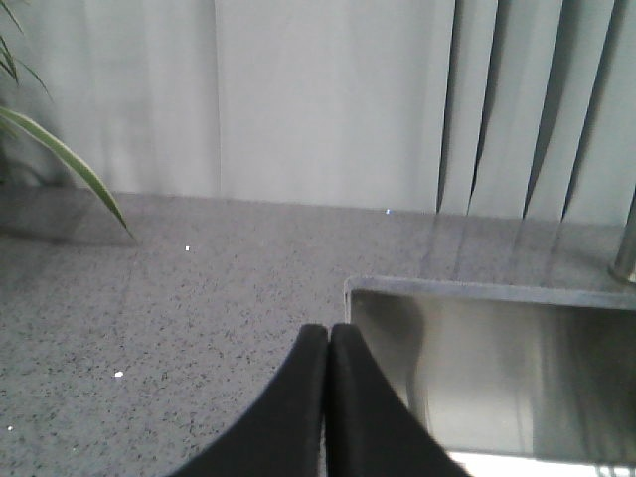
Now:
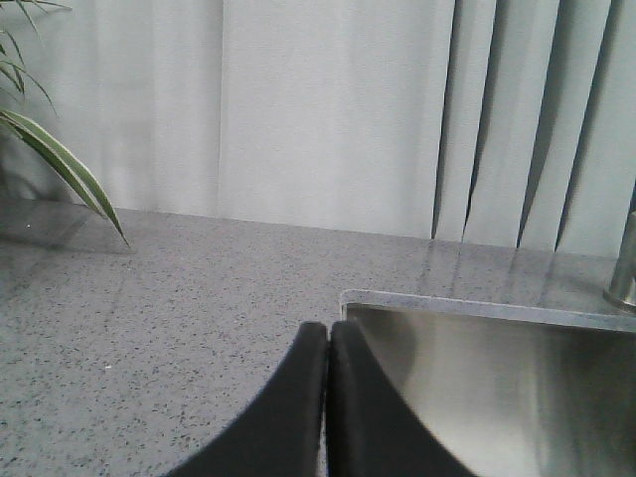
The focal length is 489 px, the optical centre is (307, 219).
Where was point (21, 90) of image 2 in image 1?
[14, 77]
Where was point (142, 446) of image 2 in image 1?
[154, 459]
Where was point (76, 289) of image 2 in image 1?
[84, 288]
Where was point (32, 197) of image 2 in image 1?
[36, 183]
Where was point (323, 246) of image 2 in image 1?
[327, 227]
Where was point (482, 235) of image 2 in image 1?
[488, 206]
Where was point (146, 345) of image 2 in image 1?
[155, 348]
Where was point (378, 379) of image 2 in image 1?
on the gripper
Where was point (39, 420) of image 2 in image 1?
[55, 435]
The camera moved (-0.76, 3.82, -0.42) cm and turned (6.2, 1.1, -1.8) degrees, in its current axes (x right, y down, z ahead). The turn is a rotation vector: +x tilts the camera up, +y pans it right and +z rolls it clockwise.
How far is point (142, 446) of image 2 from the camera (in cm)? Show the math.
Match in image 1: (154, 459)
Lens distortion: small
Without the rotation = (154, 459) rotated by (-6.2, -1.1, 1.8) degrees = (125, 525)
Parallax in y = 525 - 446 = 79 px
Pixels from centre = 525 - 219 = 306 px
Depth = (focal length * move down - pixels from centre * move ahead) / parallax = (489 * 3.82 - 306 * (-0.42)) / 79 = (1867.98 - (-128.52)) / 79 = 1996.5 / 79 = 25.3 cm
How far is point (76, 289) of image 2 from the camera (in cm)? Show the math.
Match in image 1: (84, 288)
Lens distortion: small
Without the rotation = (84, 288) rotated by (-6.2, -1.1, 1.8) degrees = (65, 336)
Parallax in y = 336 - 289 = 47 px
Pixels from centre = 336 - 219 = 117 px
Depth = (focal length * move down - pixels from centre * move ahead) / parallax = (489 * 3.82 - 117 * (-0.42)) / 47 = (1867.98 - (-49.14)) / 47 = 1917.12 / 47 = 40.8 cm
